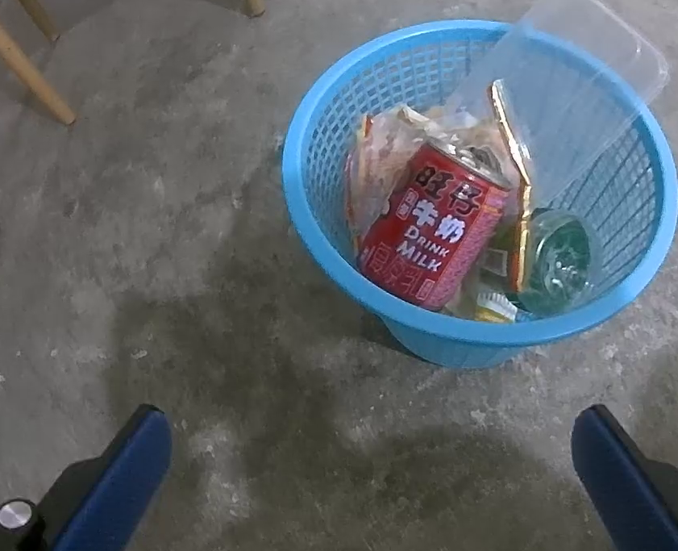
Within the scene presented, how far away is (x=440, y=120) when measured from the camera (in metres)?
0.32

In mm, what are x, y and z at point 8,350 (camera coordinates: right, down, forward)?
(-419, 93, 521)

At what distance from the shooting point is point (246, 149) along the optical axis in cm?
57.1

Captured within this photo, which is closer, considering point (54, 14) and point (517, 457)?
point (517, 457)

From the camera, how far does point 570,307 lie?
27.3 centimetres

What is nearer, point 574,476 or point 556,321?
point 556,321

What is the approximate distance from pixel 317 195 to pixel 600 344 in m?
0.30

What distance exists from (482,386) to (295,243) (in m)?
0.23

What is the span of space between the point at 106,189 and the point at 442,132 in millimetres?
464

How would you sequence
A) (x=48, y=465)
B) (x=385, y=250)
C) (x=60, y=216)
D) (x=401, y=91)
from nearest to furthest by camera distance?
(x=385, y=250)
(x=401, y=91)
(x=48, y=465)
(x=60, y=216)

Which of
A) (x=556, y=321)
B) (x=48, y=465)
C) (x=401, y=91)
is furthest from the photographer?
(x=48, y=465)

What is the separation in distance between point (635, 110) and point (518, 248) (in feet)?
0.43

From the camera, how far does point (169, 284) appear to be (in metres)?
0.51

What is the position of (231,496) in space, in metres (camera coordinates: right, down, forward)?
(-0.099, 0.200, 0.413)

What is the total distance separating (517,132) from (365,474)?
0.30 meters

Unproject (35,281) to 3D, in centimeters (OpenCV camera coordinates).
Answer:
(-39.2, 0.6, 55.3)

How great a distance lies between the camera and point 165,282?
51.5cm

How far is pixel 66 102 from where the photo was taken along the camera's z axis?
2.251 ft

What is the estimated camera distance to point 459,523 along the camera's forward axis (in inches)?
14.69

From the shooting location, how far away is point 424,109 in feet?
1.24

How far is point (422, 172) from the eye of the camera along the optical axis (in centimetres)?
25.4

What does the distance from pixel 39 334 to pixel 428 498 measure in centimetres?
47.4

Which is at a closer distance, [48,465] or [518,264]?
[518,264]
